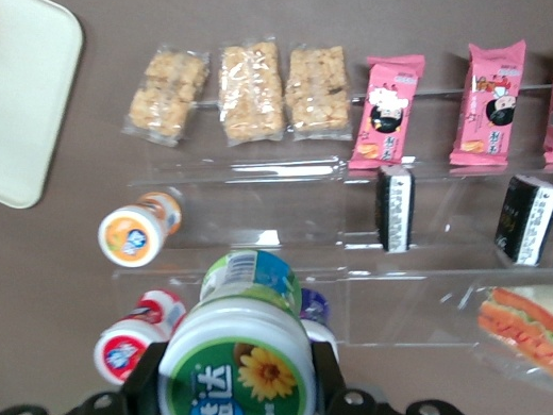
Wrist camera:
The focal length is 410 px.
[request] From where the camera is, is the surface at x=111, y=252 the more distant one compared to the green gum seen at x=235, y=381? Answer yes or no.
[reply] Yes.
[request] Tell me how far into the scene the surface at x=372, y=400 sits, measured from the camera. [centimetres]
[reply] 10.3
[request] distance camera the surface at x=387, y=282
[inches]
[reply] 17.5
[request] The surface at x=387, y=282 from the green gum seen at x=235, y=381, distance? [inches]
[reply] 13.4
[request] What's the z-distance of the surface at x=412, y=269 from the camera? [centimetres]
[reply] 51.4
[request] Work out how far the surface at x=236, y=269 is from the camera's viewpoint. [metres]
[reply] 0.189
